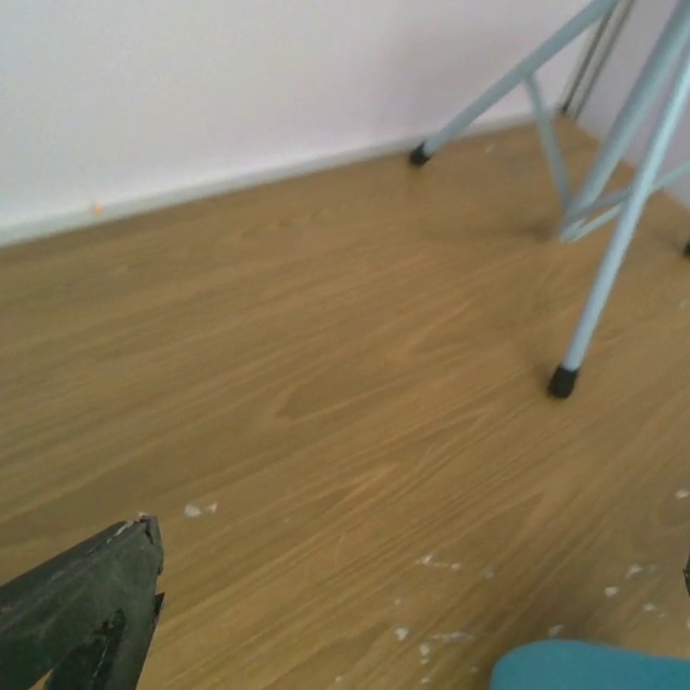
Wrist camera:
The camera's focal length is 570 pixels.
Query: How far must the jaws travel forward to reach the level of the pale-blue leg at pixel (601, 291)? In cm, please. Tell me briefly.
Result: Still 32 cm.
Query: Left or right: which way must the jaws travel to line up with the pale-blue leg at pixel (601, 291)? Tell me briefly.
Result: Easy: right.
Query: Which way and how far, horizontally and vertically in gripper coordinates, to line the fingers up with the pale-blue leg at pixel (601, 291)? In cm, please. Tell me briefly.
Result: Move 13 cm right and 6 cm down.
